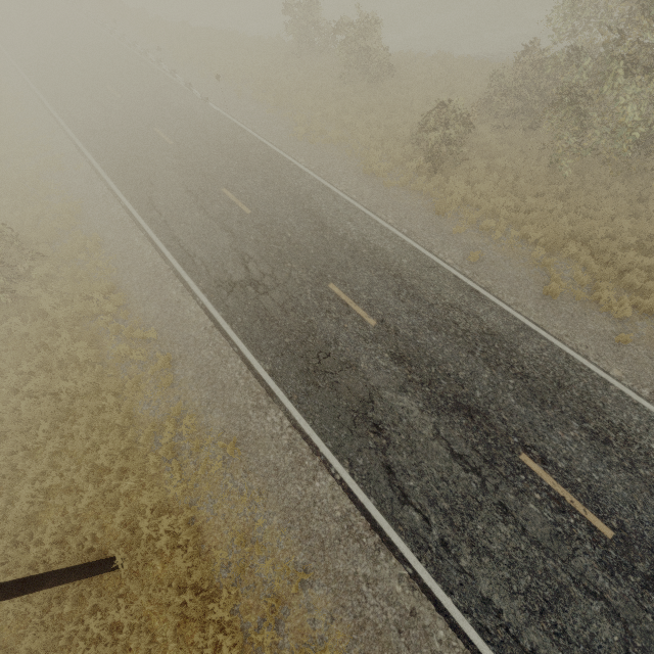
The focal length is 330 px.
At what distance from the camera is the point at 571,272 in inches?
447

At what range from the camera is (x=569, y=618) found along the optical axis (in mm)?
6566

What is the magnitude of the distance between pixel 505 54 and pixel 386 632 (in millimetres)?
29545

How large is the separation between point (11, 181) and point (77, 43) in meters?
18.0

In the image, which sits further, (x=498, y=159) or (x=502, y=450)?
(x=498, y=159)

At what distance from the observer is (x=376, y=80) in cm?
1903

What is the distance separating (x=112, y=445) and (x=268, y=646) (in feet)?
21.2

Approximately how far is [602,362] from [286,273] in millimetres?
10200

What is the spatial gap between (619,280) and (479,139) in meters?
8.62

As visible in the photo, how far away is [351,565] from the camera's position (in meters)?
7.45

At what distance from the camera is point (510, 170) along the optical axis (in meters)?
13.8

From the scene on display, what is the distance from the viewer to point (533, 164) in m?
14.4

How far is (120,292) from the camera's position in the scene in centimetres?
1218

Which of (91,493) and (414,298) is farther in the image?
(414,298)

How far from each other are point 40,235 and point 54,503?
11.0 meters

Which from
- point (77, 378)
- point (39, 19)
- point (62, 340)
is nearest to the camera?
point (77, 378)

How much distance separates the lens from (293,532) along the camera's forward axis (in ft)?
25.8

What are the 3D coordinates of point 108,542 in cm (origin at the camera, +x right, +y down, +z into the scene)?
(-545, 538, 817)

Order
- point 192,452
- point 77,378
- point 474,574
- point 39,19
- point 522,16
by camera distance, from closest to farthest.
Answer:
1. point 474,574
2. point 192,452
3. point 77,378
4. point 522,16
5. point 39,19

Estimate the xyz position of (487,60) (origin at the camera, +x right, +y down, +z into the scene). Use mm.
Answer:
(9513, -15734, 19328)

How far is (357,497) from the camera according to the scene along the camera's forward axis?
8.03 meters

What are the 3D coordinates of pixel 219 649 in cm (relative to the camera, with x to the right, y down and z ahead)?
(-231, 690, 700)

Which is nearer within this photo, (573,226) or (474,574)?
(474,574)
